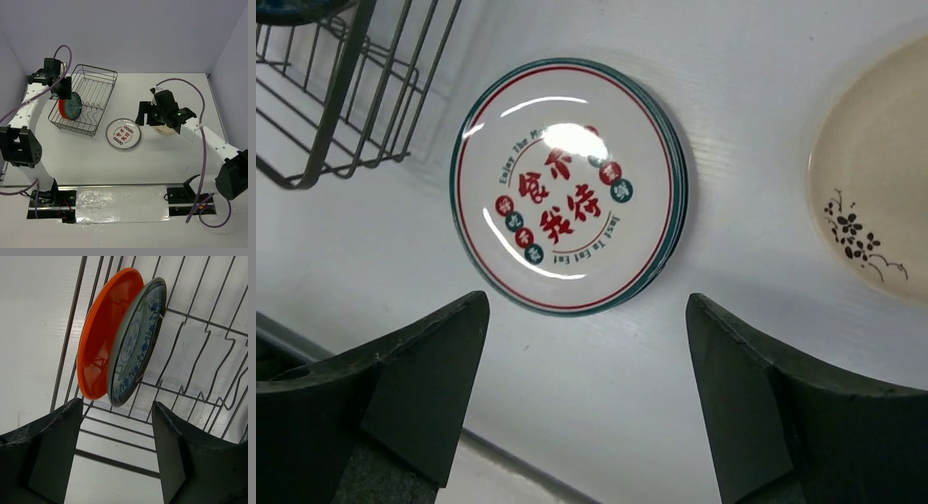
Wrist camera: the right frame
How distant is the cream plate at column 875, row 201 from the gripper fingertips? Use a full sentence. The distance from the fingertips to the cream plate at column 875, row 201 is 19.5 cm.
